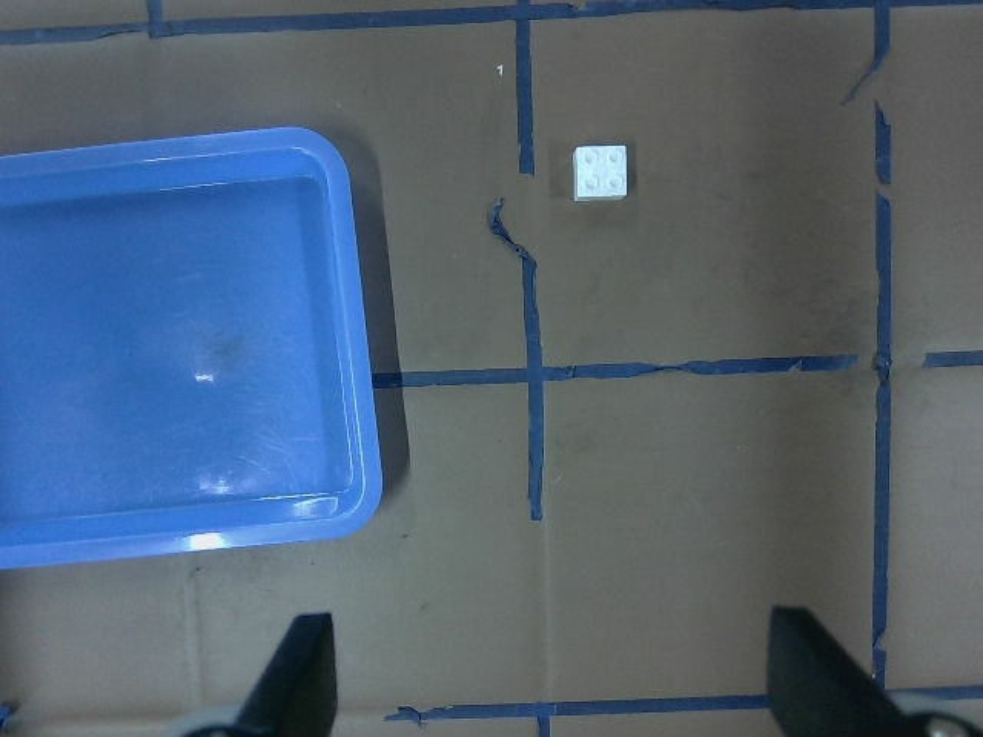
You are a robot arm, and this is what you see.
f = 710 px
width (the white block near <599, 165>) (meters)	0.032
